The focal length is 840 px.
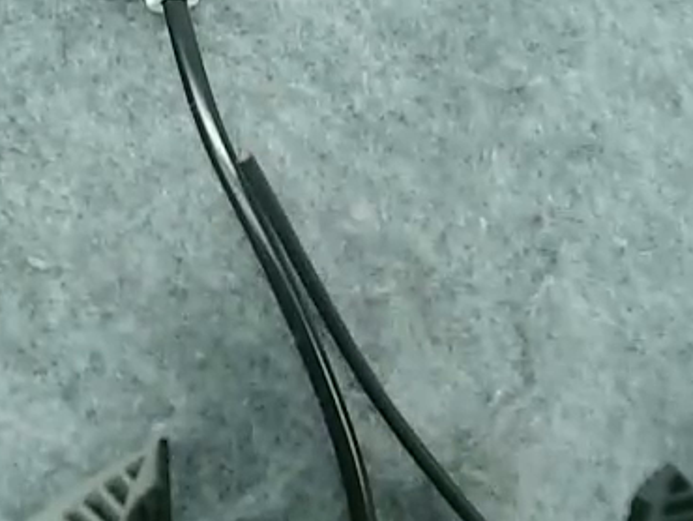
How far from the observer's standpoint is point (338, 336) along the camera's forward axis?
0.642ft

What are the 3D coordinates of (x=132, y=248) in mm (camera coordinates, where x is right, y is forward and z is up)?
(-45, 175, 3)

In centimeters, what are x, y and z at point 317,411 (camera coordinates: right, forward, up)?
(-0.6, 18.9, -3.4)

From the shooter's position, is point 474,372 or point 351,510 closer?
point 351,510

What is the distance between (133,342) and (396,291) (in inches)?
2.78

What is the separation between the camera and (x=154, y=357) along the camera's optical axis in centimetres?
17.2

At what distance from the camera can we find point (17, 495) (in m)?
0.151

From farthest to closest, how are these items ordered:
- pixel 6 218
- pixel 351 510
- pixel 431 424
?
1. pixel 431 424
2. pixel 351 510
3. pixel 6 218

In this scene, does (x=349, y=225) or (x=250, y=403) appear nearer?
(x=250, y=403)

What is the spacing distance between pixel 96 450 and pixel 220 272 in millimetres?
47

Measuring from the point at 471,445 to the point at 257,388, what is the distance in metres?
0.061

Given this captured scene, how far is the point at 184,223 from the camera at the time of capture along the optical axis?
185 mm

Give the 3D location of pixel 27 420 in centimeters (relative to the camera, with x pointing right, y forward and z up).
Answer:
(-6.1, 15.5, -3.1)

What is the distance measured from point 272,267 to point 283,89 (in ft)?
0.152

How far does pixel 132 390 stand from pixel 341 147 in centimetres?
8.3

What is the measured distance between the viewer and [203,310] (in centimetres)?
18.0

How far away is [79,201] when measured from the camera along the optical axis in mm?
171

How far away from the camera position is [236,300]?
18.6 cm

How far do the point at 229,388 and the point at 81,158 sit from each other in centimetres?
5.8

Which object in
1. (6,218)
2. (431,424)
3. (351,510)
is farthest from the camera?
(431,424)

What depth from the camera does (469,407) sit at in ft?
0.706

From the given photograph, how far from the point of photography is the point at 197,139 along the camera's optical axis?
190 millimetres

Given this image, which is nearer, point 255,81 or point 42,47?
point 42,47
